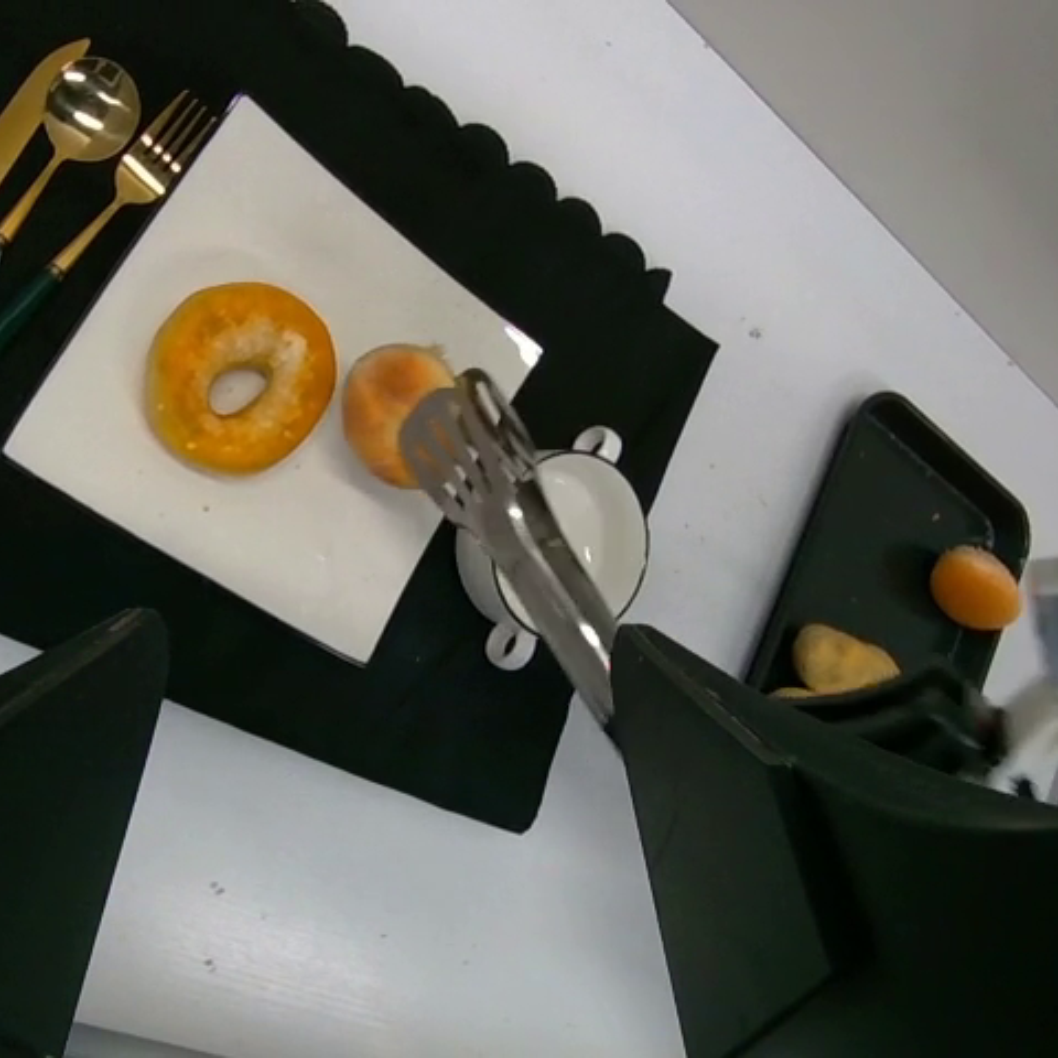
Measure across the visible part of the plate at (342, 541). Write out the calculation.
Actual size ≈ 21.0 cm
Edges: (179, 561), (393, 229)
Size in the image = √((393 − 179)² + (561 − 229)²) = 395 px
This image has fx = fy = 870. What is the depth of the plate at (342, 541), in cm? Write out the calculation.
Depth = focal length × actual size / size in the image = 870 × 21.0 / 395 = 46.3 cm
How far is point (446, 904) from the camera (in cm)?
52.2
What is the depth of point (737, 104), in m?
0.588
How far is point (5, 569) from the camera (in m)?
0.399
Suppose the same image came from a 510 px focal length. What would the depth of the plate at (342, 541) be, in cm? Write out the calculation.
Depth = focal length × actual size / size in the image = 510 × 21.0 / 395 = 27.1 cm
